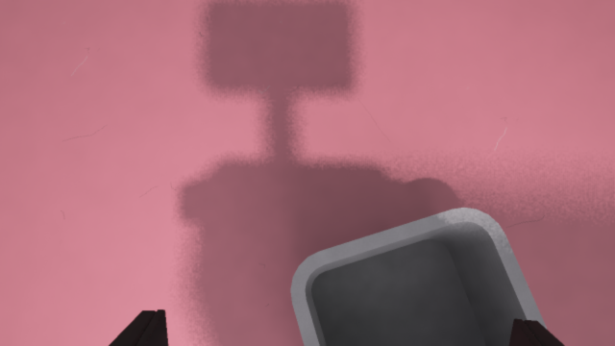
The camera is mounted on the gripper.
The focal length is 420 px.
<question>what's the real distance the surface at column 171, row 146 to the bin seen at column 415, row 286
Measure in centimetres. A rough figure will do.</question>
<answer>about 20 centimetres</answer>
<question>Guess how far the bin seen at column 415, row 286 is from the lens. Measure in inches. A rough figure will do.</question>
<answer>about 11 inches</answer>
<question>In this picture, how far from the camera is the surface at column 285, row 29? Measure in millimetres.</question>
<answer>about 326 millimetres</answer>
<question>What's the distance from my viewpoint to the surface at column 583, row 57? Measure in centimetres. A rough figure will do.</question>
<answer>about 31 centimetres</answer>
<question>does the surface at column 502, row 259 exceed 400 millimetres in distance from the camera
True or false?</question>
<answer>false</answer>
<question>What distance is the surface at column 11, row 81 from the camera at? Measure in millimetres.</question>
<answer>about 326 millimetres</answer>
